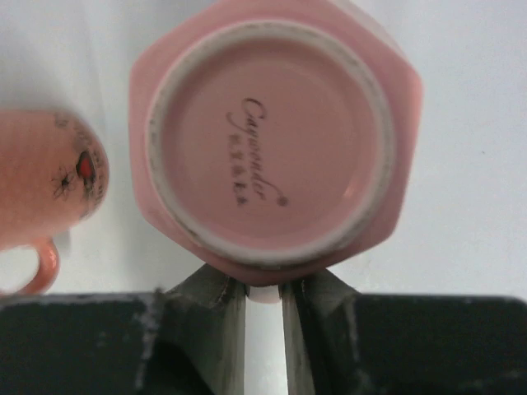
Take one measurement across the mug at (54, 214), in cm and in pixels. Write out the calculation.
True size ≈ 9.4 cm
Opposite edges: (54, 111), (54, 277)
Apparent size = 277 − 111 = 166 px
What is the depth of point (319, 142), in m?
0.077
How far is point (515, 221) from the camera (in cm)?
17.9
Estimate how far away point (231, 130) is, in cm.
7.6
